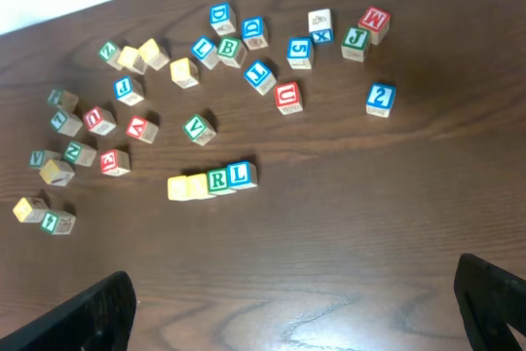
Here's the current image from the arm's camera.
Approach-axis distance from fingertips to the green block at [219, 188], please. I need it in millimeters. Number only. 302
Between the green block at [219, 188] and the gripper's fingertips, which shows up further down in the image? the gripper's fingertips
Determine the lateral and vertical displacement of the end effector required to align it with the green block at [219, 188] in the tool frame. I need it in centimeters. 8.8 left / 12.1 down
